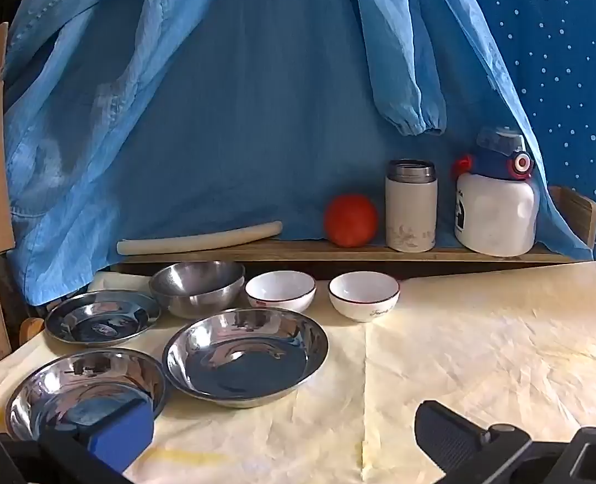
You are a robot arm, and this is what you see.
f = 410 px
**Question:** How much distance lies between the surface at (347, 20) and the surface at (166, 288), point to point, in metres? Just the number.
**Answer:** 0.453

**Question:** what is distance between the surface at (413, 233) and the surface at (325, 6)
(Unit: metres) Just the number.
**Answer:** 0.342

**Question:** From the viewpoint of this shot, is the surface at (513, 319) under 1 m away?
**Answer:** Yes

